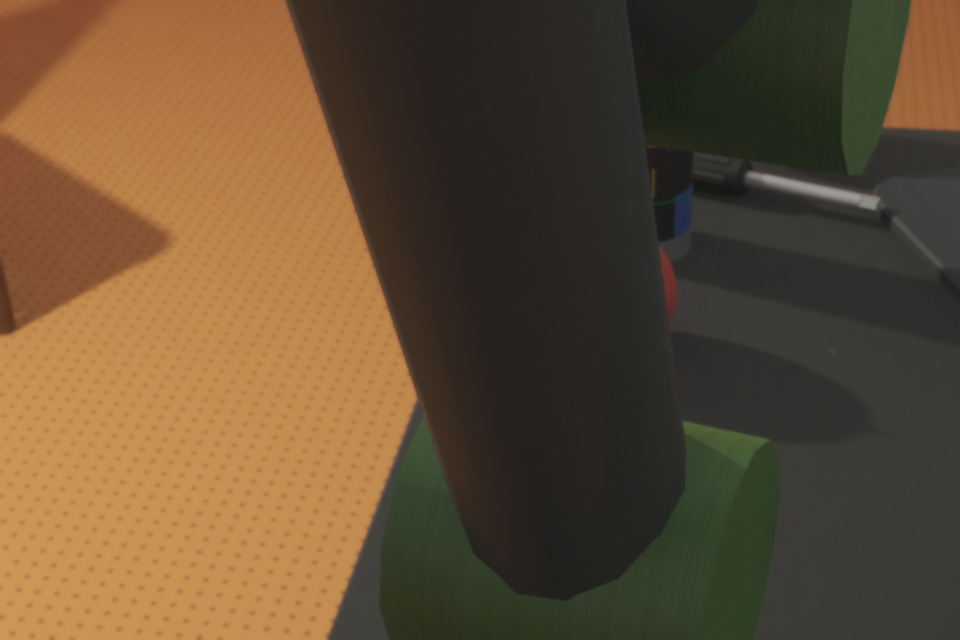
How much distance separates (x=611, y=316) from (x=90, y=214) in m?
2.289

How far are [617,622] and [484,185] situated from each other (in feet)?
0.588

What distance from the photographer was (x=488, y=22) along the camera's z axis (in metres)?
0.331

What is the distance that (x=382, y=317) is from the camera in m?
2.315

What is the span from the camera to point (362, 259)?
2.453 metres

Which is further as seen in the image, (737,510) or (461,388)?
(737,510)

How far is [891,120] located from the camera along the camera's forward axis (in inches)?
109.29

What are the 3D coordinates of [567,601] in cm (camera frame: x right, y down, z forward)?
(2.6, 8.3, 49.9)

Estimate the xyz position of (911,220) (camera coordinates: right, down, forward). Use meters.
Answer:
(0.237, -0.055, 0.924)

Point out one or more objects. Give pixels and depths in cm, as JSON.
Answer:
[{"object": "screwdriver", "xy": [744, 178], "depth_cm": 96.2}]

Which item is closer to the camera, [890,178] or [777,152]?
[777,152]

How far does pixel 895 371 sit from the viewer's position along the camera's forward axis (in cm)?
81.8

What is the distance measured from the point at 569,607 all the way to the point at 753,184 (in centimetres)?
50.7

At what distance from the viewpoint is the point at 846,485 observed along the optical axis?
0.744m

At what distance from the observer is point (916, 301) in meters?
0.871

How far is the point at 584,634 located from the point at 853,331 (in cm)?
39.3

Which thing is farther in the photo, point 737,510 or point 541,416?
point 737,510

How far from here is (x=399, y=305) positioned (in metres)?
0.416
